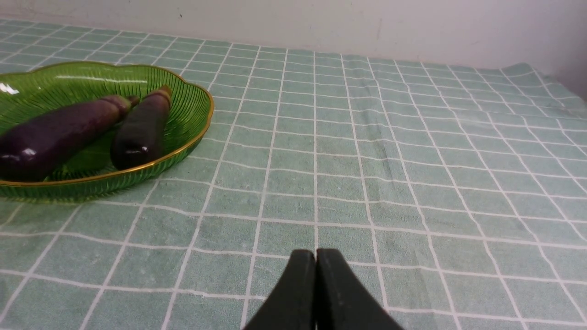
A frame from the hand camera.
Where along the depth axis is the green plate at pixel (192, 115), counting from the camera? Tell me briefly.

The green plate at pixel (192, 115) sits about 448mm away.

farther from camera: pixel (96, 243) than pixel (475, 96)?

no

Looking at this photo, would you say pixel (210, 43) is nearer to the camera than pixel (225, 237)?

no

Pixel (344, 257) — depth? Tell me briefly.

It's 325mm away.

Which is closer to the camera if you compare pixel (374, 85) and pixel (268, 105)? Tell me briefly.

Pixel (268, 105) is closer.

Work out how far the green plate at pixel (192, 115) is from pixel (210, 43). Tell me briefly.

~318mm

